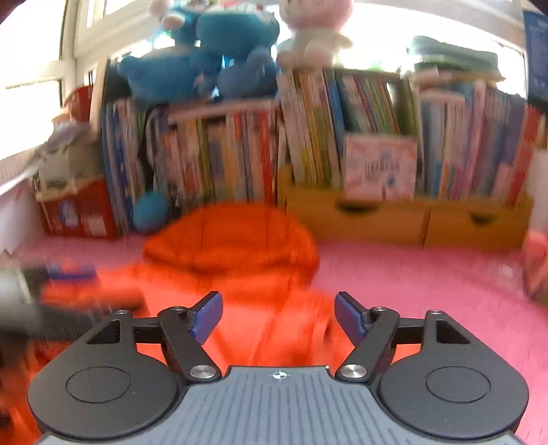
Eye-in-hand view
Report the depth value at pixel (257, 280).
Its depth is about 12.0 inches.
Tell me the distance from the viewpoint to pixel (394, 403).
The camera is 1.7 inches from pixel (394, 403).
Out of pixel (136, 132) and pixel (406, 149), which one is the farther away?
Pixel (136, 132) is the more distant one.
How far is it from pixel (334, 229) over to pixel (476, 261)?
Best guess: 10.8 inches.
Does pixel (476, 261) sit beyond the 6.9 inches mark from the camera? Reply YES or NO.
YES
